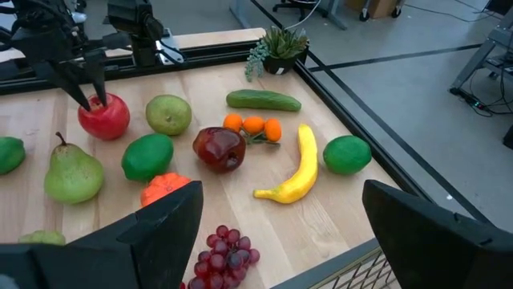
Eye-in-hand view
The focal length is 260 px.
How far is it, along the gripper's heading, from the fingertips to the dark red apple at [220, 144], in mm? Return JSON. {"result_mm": 286}
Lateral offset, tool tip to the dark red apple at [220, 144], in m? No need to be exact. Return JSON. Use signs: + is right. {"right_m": -0.07}
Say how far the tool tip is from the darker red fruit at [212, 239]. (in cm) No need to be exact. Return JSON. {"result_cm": 26}
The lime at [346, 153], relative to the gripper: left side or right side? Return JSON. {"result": "right"}
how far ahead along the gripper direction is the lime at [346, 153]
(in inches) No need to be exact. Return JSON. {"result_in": 12}
